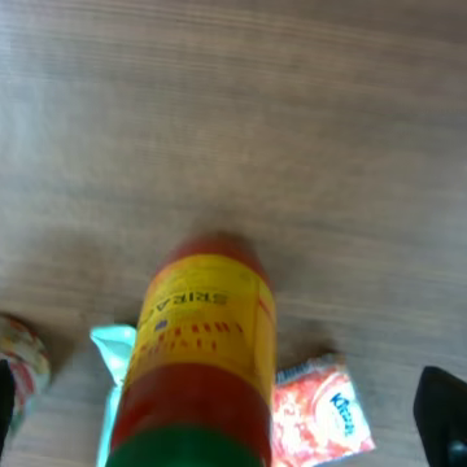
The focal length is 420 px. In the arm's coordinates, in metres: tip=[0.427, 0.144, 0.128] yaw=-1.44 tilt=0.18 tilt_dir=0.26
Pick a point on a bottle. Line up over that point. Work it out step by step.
Bottle: pixel (197, 357)
Going straight down, the gripper lands at: (218, 277)
Offset right in the image ≈ -0.005 m
Offset up in the image ≈ -0.009 m
Image right, in the arm's axes = (cos(yaw), sin(yaw)) = (cos(-1.44), sin(-1.44)) = (0.130, -0.991)
Image up, in the arm's axes = (-sin(yaw), cos(yaw)) = (0.991, 0.130)
Move = offset right × image right + offset up × image up = -0.005 × (0.130, -0.991) + (-0.009) × (0.991, 0.130) = (-0.010, 0.004) m
New position = tip + move = (0.427, 0.144) + (-0.010, 0.004) = (0.417, 0.148) m
Distance to move = √((-0.010)² + 0.004²) = 0.011 m
Already lined up (within 0.02 m)? 0.011 < 0.02, so yes
